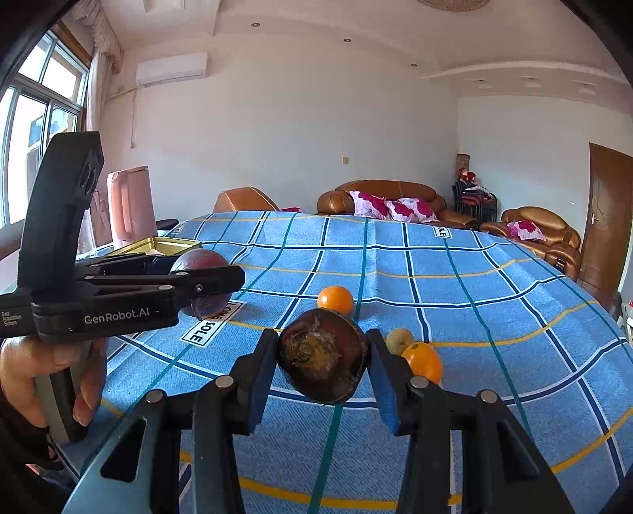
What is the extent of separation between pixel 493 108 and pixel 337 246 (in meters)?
4.576

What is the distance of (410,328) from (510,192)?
164.77 inches

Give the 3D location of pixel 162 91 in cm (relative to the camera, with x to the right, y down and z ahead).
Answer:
(-165.5, -190.7, 160.2)

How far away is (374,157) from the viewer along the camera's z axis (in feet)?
9.744

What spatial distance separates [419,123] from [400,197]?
146.1 cm

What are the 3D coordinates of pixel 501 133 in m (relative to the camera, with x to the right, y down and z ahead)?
(3.021, -2.297, 2.678)

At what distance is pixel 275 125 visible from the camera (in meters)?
2.331

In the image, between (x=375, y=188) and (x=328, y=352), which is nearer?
(x=328, y=352)

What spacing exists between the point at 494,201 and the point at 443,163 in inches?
43.72

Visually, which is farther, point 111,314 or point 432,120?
point 432,120

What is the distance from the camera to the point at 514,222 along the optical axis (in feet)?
7.955

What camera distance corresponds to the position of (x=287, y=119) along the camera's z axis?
2.351 metres

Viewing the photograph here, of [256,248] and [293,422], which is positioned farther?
[256,248]

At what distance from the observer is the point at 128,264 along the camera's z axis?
145mm

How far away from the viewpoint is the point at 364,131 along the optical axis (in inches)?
109.12

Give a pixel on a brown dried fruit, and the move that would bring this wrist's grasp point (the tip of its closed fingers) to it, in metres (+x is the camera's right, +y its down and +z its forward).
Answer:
[322,361], offset (0.000, 0.000, -0.034)

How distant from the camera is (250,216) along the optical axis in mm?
542

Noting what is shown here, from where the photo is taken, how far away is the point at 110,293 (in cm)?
8.1
